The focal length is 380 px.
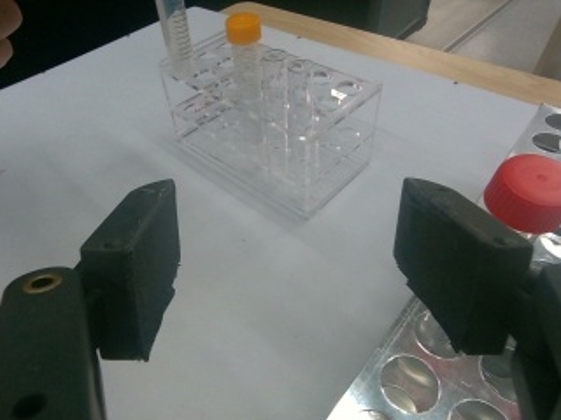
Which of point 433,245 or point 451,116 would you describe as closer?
point 433,245

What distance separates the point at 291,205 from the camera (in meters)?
0.289

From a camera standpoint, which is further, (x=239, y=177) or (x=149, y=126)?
(x=149, y=126)

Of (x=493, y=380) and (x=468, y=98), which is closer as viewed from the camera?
(x=493, y=380)

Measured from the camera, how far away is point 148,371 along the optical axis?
8.07 inches

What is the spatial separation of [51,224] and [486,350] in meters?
0.294

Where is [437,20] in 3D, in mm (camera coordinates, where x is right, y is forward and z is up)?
(893, 2211, 1087)

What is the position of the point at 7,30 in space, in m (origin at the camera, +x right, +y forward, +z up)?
(-0.148, 0.197, 0.097)

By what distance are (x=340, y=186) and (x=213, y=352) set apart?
0.155 m

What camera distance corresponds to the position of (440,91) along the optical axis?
1.266 feet

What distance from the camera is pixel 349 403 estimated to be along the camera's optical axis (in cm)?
12.6

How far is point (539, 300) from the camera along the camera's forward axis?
0.225 feet

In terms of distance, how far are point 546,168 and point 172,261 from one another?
0.338 feet

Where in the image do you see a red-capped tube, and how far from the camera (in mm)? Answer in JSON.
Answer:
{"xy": [535, 191], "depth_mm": 103}

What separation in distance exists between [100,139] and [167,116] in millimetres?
67

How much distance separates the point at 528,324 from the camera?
0.233ft

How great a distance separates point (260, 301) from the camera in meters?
0.234

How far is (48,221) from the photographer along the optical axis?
0.282 m
